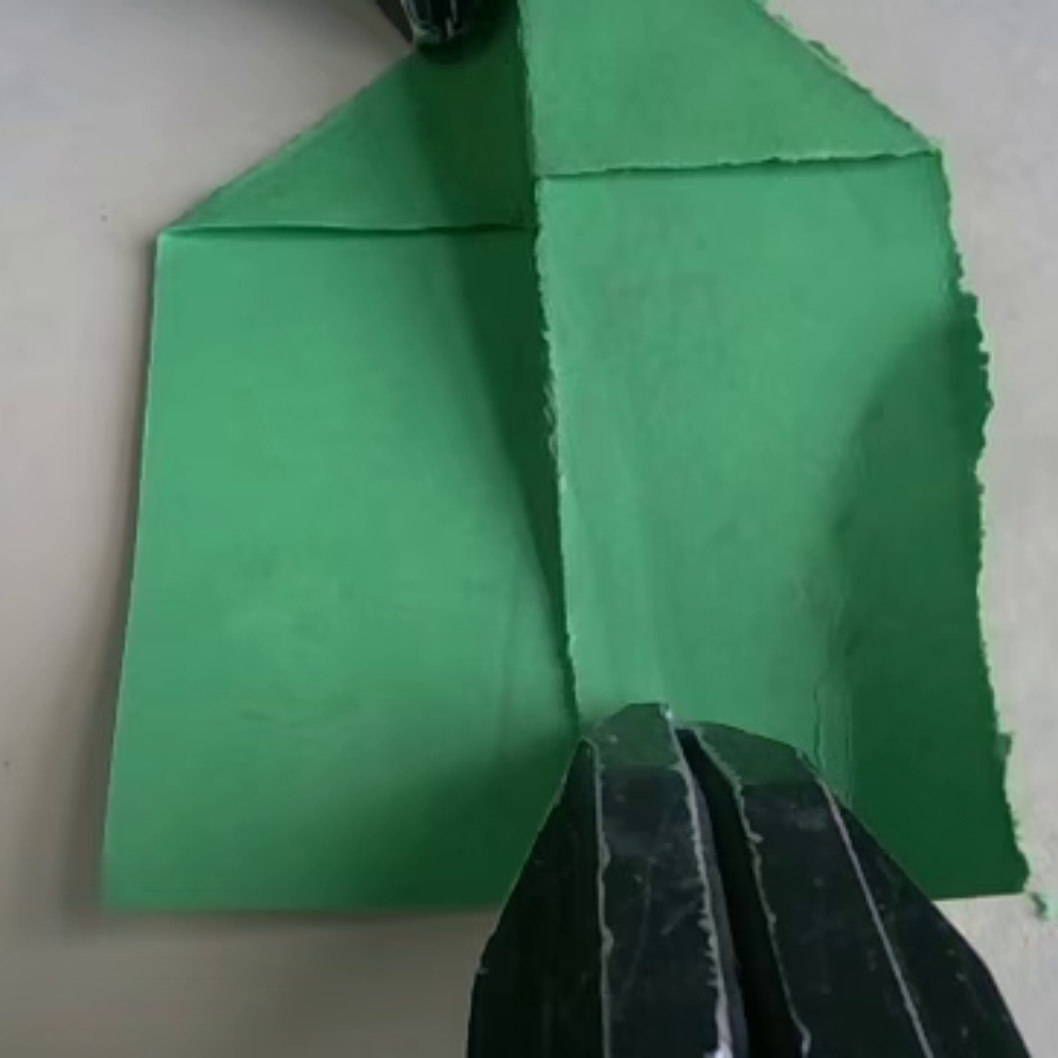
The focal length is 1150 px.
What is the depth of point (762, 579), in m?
0.11
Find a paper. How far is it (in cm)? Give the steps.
Position in the image: (568, 417)
Endpoints: (150, 423), (987, 404)
Apparent size = sqrt((987 - 150)^2 + (423 - 404)^2) = 837 px
Real size ≈ 8.9 cm
Depth = focal length * real size / apparent size = 1150 * 8.9 / 837 = 12.2 cm
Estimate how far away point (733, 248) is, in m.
0.12
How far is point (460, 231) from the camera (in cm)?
12.8
